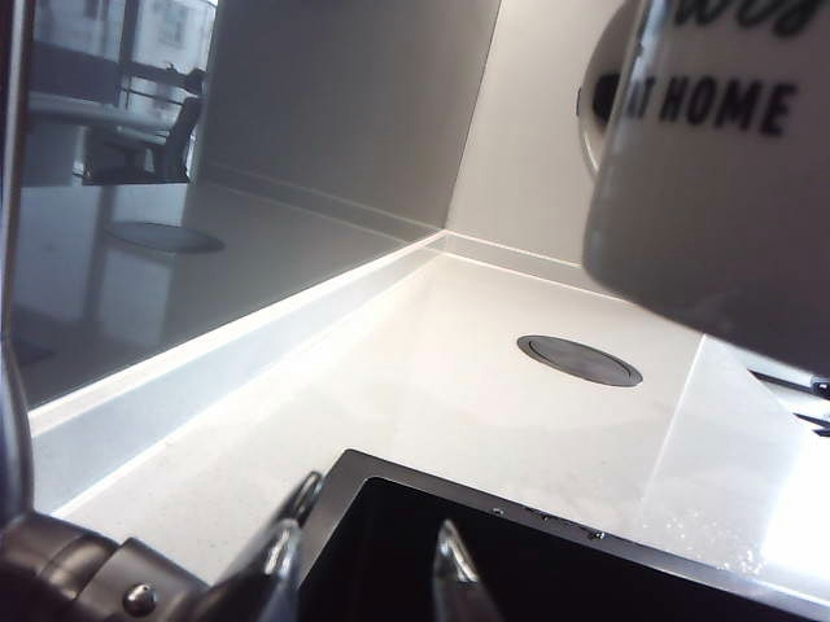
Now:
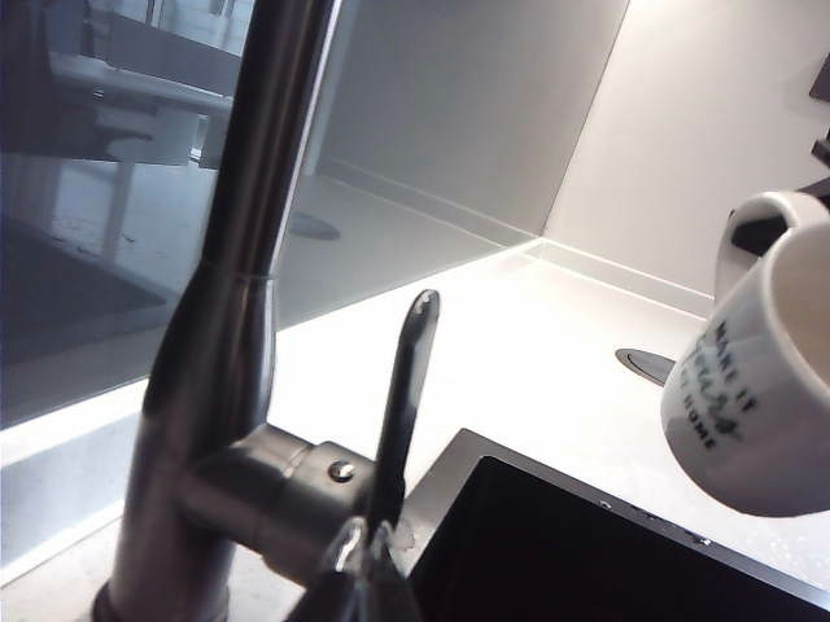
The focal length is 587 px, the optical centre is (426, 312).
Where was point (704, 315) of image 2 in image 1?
[605, 293]
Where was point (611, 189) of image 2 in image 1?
[507, 177]
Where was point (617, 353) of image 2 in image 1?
[519, 341]
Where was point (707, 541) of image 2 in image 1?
[602, 534]
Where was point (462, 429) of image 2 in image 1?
[347, 450]
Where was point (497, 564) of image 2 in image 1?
[395, 587]
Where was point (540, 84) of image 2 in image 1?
[418, 75]
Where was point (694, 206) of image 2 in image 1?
[586, 188]
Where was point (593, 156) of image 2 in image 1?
[486, 144]
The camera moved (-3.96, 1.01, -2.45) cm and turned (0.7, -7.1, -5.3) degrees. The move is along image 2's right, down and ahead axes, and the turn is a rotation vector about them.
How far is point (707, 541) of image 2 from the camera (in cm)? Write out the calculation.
Same point in image 1: (602, 534)
Lens distortion: small
Without the rotation = (602, 534) rotated by (-0.7, 7.1, 5.3) degrees = (663, 572)
Shift in x = 663 - 707 = -44 px
Pixels from centre = 663 - 426 = 237 px
Depth = (focal length * move right - pixels from centre * move ahead) / shift = (587 * (-3.96) - 237 * (-2.45)) / (-44) = (-2324.52 - (-580.65)) / (-44) = -1743.87 / (-44) = 39.6 cm
